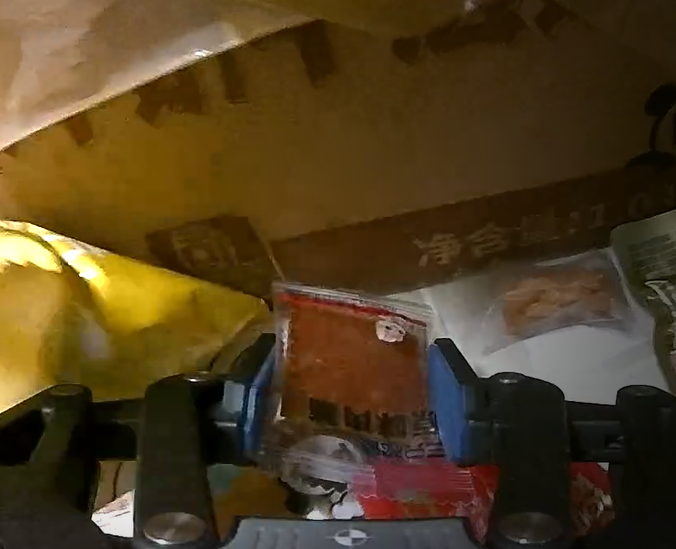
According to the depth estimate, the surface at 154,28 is 10.6 cm from the camera.
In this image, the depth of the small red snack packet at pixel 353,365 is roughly 14.3 cm.
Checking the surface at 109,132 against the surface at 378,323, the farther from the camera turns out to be the surface at 378,323.
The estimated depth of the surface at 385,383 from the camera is 14.2 cm.
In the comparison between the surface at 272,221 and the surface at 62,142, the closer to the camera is the surface at 62,142.
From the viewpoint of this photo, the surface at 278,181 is 14.1 cm away.
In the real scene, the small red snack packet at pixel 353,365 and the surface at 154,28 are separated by 8.7 cm, point to point.
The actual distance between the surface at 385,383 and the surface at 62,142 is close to 9.5 cm.
